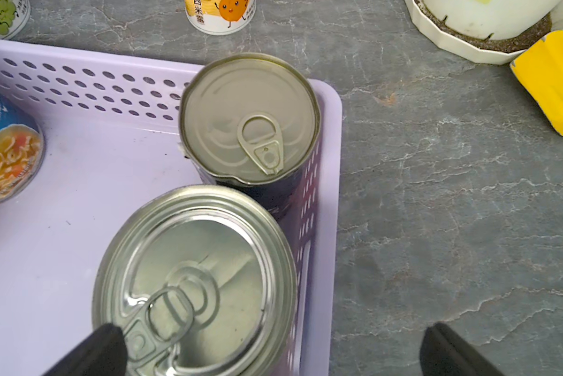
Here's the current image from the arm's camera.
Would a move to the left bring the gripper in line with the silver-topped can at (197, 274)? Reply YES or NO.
YES.
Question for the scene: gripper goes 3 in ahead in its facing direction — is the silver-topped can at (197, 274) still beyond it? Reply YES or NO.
NO.
